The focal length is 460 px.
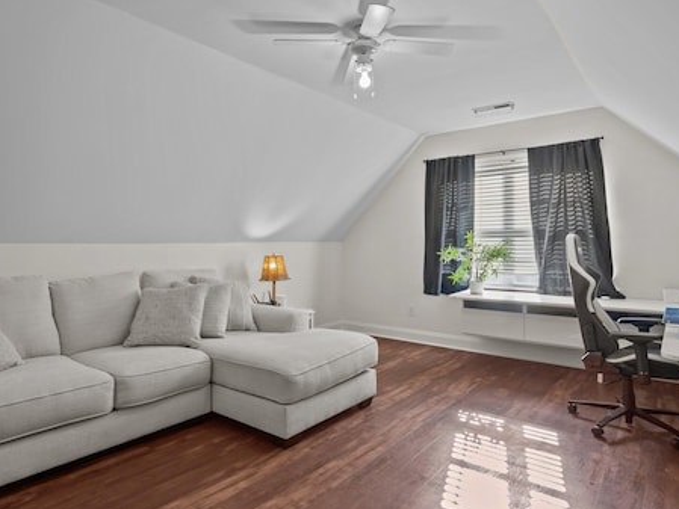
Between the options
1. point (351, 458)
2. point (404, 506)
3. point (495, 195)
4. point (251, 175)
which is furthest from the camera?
point (495, 195)

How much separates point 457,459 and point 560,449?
2.17 ft

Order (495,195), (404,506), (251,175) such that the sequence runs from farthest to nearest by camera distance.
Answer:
(495,195), (251,175), (404,506)

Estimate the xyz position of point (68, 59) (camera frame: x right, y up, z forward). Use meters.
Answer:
(-1.50, 1.08, 2.40)

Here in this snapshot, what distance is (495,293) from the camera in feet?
15.9

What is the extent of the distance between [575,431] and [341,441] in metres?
1.52

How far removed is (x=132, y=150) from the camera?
314 centimetres

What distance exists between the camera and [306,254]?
5673 millimetres

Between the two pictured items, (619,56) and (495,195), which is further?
(495,195)

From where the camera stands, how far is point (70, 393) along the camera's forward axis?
91.2 inches

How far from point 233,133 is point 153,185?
748 mm

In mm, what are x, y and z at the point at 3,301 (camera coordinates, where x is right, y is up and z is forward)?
(-2122, -294, 2778)

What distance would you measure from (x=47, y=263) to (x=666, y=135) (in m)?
4.73

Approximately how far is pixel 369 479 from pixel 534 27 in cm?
265

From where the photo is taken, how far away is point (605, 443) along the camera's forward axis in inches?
115

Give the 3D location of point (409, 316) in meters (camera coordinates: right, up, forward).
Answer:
(0.82, -0.74, 5.59)

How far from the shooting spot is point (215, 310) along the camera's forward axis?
3444 mm

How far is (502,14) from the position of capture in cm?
247

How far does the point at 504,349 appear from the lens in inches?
194

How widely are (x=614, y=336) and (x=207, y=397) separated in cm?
265

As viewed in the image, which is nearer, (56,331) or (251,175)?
(56,331)

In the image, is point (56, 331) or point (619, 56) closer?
point (619, 56)

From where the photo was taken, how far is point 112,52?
2504mm
